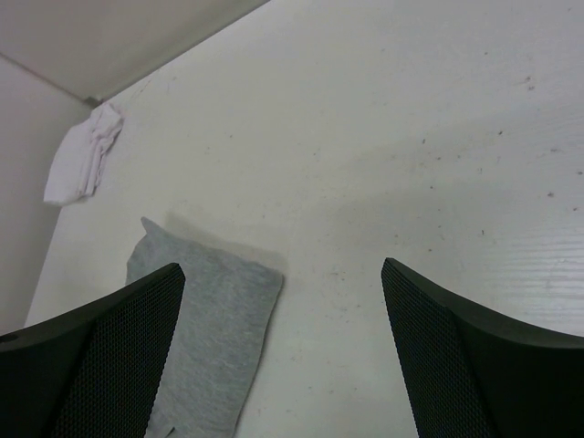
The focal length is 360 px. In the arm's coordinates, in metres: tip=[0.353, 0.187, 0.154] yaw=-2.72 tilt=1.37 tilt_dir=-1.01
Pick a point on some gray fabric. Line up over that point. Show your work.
Gray fabric: pixel (230, 296)
Where the gripper would land: (402, 317)
Gap right in the image ≈ -0.146 m
Gap up in the image ≈ 0.035 m
Image right, in the arm's axes = (cos(yaw), sin(yaw)) = (cos(-2.72), sin(-2.72)) = (-0.912, -0.409)
Image up, in the arm's axes = (-sin(yaw), cos(yaw)) = (0.409, -0.912)
Move = gap right · image right + gap up · image up = -0.146 · (-0.912, -0.409) + 0.035 · (0.409, -0.912) = (0.147, 0.028) m
Goal = tip + move = (0.353, 0.187) + (0.147, 0.028) = (0.500, 0.215) m
Distance to move = √(0.147² + 0.028²) = 0.150 m
Lined up before moving (within 0.02 m)? 0.150 ≥ 0.02, so no
